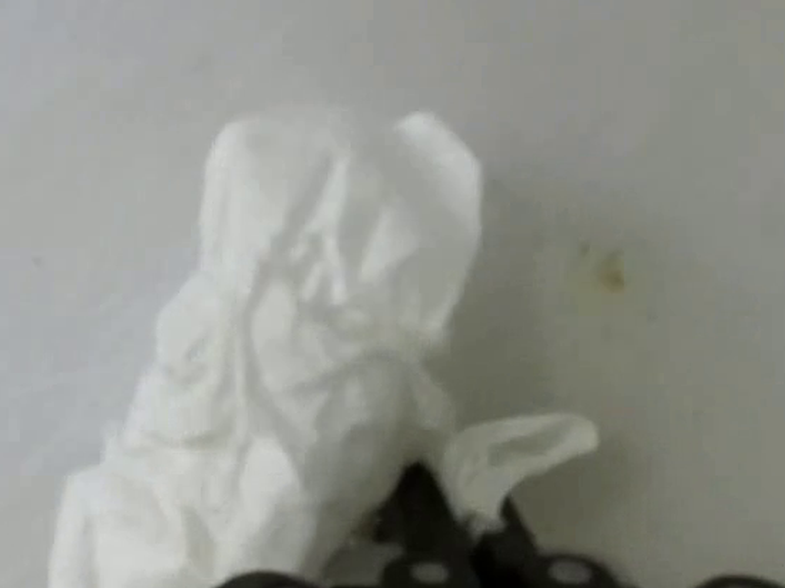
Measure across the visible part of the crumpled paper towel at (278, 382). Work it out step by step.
Physical size ≈ 6.2 cm
Opposite edges: (207, 156), (335, 562)
Size in pixels = √((335 − 207)² + (562 − 156)²) = 426 px
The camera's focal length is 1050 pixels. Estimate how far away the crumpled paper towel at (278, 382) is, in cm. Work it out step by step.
Depth = focal length × physical size / size in pixels = 1050 × 6.2 / 426 = 15.3 cm
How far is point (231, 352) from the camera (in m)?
0.150
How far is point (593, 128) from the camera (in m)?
0.153
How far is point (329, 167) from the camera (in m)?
0.146
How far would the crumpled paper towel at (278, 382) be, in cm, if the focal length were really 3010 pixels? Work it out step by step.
Depth = focal length × physical size / size in pixels = 3010 × 6.2 / 426 = 43.8 cm
